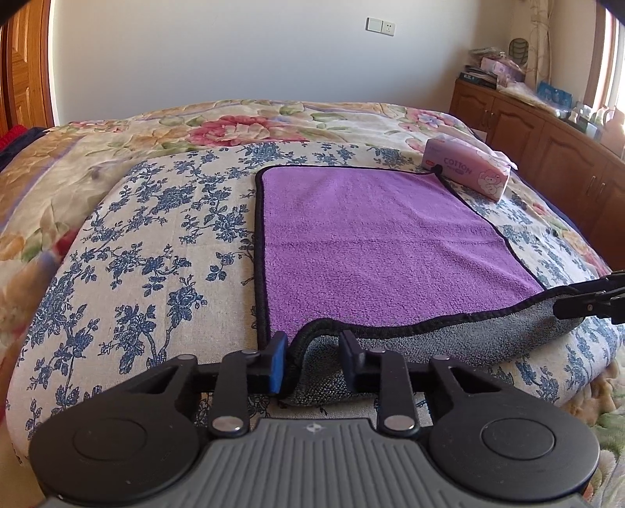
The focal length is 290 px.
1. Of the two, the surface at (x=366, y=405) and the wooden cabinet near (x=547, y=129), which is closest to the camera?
The surface at (x=366, y=405)
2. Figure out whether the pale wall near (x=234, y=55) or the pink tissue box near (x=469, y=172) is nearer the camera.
The pink tissue box
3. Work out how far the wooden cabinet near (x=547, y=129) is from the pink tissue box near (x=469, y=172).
About 1078mm
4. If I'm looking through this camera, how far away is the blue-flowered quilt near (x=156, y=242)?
About 244mm
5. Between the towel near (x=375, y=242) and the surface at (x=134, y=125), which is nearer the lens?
The towel near (x=375, y=242)
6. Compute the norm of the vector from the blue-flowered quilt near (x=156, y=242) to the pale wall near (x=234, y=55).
About 1482mm
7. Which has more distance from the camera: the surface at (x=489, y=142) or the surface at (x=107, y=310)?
The surface at (x=489, y=142)
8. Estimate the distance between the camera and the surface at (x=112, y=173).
About 396mm
